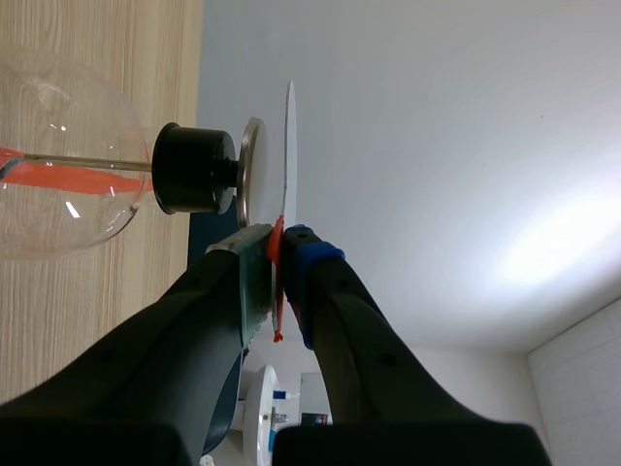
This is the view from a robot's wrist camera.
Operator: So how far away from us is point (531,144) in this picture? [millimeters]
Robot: It's roughly 1208 mm from the lens.
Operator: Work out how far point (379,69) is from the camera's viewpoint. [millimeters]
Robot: That's 1033 mm.
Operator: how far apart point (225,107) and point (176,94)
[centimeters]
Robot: Roughly 75.3 cm.
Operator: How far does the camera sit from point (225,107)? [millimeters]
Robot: Estimated at 1169 mm.
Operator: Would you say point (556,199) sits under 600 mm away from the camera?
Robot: No
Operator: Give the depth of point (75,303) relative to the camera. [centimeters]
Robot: Depth: 28.7 cm.
